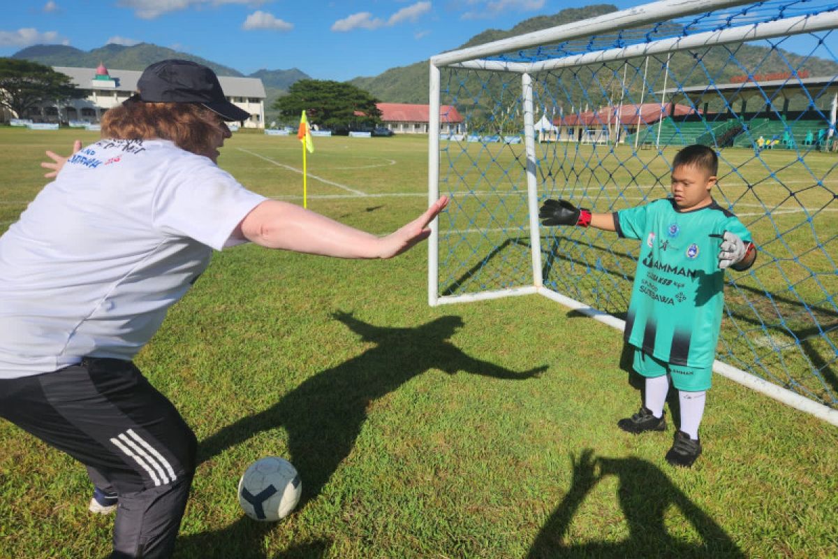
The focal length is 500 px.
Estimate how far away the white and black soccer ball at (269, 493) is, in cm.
229.1
